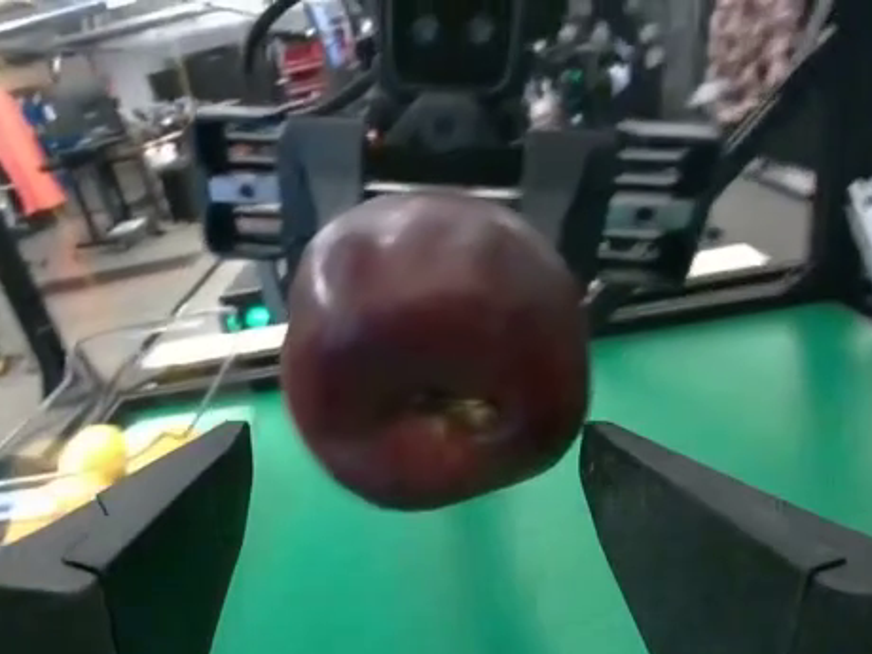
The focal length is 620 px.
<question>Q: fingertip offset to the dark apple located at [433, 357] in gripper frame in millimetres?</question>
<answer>0 right, 20 up and 3 back</answer>
